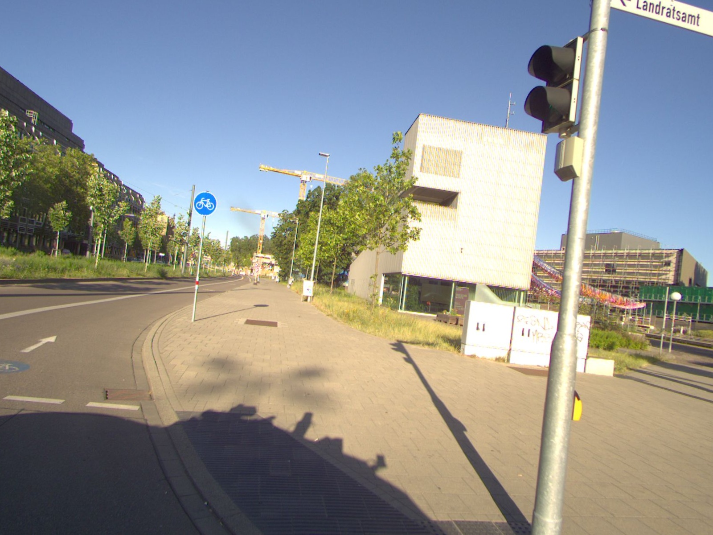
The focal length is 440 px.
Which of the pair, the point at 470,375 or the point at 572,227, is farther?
the point at 470,375

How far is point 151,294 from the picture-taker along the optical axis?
19678 mm

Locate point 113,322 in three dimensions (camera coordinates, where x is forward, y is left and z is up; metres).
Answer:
(10.02, 5.60, -1.21)

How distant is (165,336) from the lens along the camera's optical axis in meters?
8.51

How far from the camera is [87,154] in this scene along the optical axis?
72492 millimetres

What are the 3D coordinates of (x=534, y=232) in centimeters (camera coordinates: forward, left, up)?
(3187, -1284, 244)

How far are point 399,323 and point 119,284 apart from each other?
1578 centimetres

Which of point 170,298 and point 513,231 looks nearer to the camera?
point 170,298

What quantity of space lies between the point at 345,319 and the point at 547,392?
8.73 meters

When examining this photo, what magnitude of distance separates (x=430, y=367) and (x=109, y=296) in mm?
12913

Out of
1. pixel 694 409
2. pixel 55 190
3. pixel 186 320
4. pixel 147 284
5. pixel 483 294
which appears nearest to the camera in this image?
pixel 694 409

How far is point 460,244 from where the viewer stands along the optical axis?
31.2 metres

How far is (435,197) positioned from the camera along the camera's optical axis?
113 feet

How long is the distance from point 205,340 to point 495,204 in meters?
27.0

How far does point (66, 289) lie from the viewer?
16049mm

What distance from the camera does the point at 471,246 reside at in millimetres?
31348

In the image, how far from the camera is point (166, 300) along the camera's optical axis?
1809 cm

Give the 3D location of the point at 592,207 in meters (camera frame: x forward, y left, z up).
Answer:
(2.77, -1.47, 0.36)

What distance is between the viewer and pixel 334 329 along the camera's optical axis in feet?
42.9

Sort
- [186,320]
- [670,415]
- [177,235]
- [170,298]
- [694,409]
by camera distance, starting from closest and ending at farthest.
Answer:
1. [670,415]
2. [694,409]
3. [186,320]
4. [170,298]
5. [177,235]

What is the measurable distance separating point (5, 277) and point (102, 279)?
25.5 ft

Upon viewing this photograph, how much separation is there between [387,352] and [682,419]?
5422 mm
